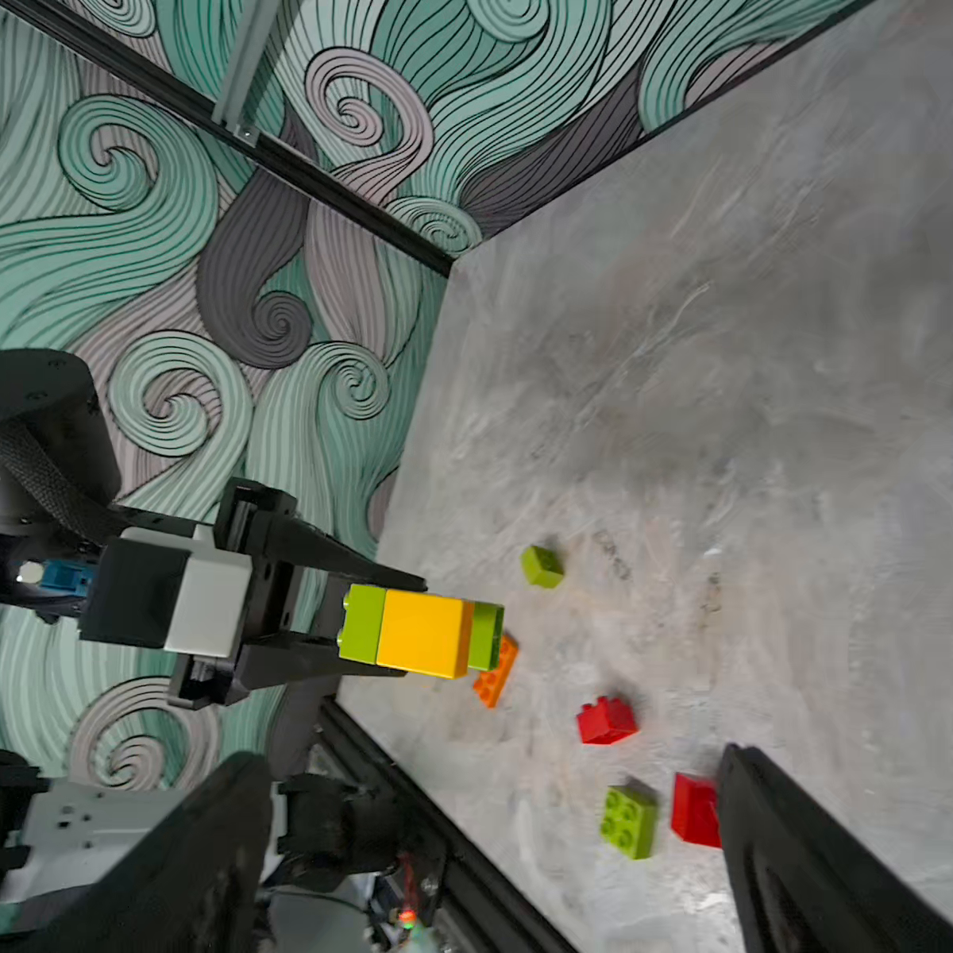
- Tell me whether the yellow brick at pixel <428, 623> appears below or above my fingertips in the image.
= above
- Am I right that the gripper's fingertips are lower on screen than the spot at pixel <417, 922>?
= no
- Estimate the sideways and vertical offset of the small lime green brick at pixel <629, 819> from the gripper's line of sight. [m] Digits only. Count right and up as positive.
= [0.099, -0.278]
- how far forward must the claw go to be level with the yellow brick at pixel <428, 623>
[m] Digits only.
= 0.128
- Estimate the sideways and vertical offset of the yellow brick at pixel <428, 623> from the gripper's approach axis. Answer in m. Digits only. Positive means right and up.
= [-0.026, -0.080]
